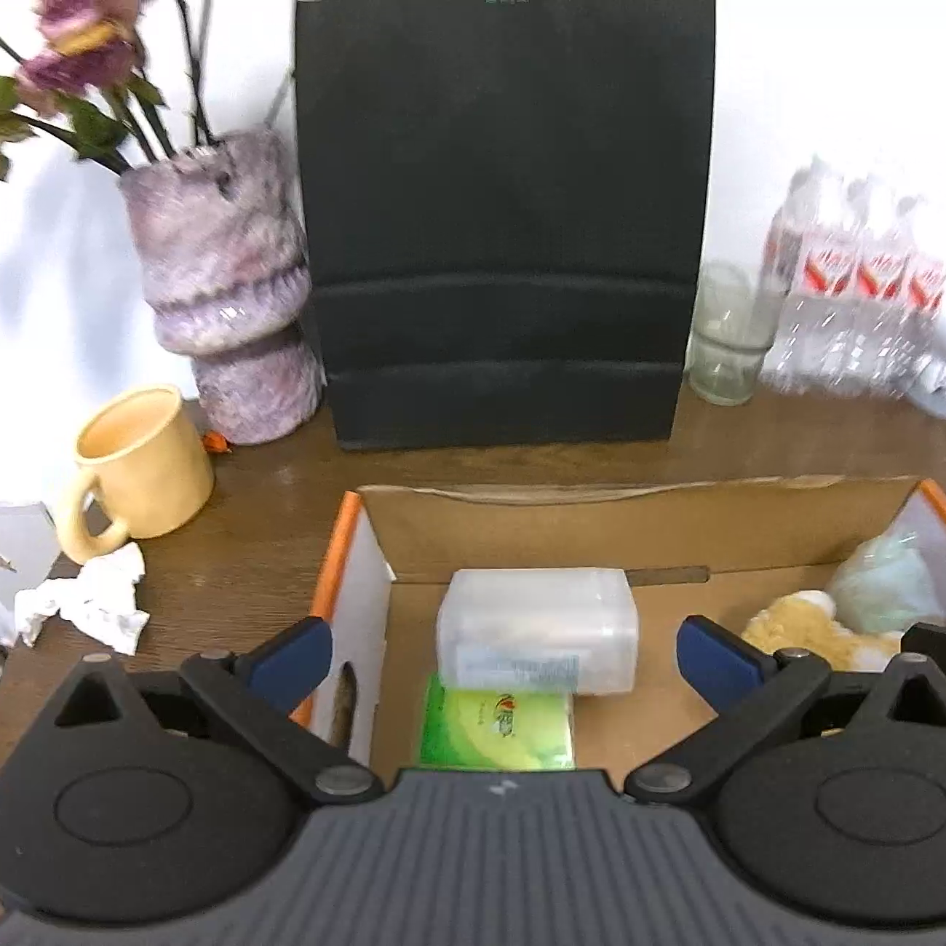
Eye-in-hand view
[request] Range to the cardboard box?
[reply] 26.7 centimeters
[request] Tell me the actual length of the frosted white plastic tub.
[reply] 8.8 centimeters
[request] Which is farther from the spot the photo was taken from, the brown wooden table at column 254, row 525 or the crumpled tissue?
[reply] The brown wooden table
